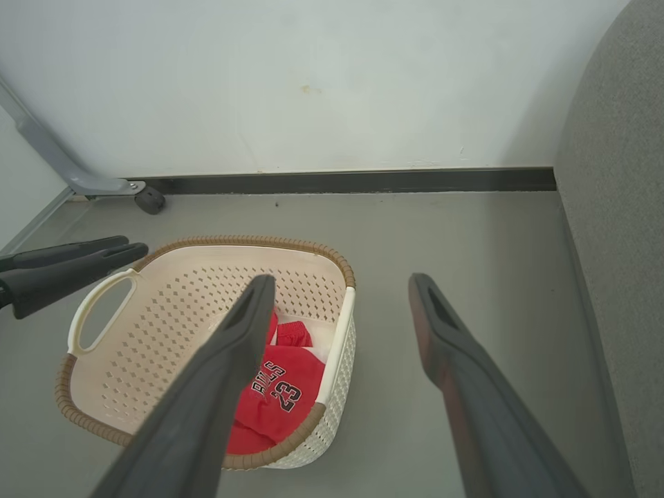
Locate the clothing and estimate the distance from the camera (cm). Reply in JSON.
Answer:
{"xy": [279, 393], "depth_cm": 38.3}

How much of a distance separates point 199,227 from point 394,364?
48.1 cm

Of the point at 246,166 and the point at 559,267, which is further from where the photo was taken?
the point at 246,166

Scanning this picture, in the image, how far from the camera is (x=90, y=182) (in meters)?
0.782

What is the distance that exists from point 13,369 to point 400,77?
0.769 m

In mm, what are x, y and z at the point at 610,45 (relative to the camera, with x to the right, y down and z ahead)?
(265, -195, 311)

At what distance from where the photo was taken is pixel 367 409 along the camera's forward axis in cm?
38.5

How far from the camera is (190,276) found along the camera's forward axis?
47.0 cm

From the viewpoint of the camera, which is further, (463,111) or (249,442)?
(463,111)

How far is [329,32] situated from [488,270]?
0.390 metres

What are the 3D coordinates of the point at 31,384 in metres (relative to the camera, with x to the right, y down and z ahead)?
(-0.472, 0.213, 0.531)

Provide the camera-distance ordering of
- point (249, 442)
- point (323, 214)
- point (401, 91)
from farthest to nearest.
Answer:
point (323, 214), point (401, 91), point (249, 442)

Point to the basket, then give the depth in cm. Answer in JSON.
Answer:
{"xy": [140, 332], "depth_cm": 43.2}

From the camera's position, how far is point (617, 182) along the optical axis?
26.6 cm

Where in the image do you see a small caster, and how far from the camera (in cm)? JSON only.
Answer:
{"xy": [149, 201], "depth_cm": 75.4}

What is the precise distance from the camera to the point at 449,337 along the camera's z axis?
0.080 metres

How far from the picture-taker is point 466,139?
1.716 feet

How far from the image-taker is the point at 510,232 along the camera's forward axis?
0.502m

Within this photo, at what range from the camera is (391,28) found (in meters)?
0.448

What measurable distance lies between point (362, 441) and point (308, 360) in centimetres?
11.4

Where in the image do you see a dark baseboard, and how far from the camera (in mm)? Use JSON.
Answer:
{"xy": [355, 182], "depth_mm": 638}
